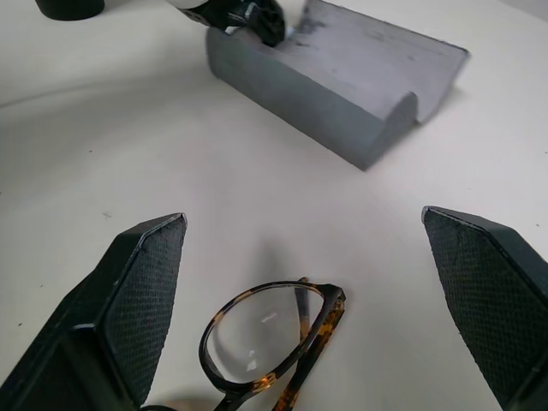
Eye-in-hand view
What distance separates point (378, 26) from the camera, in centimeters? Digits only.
27.3
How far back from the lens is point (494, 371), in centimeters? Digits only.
6.9
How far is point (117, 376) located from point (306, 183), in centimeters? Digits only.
15.5
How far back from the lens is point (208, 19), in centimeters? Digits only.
24.3
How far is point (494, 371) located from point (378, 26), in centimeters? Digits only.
27.6
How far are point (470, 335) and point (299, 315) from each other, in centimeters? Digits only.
7.6
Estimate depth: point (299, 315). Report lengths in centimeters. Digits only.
14.4
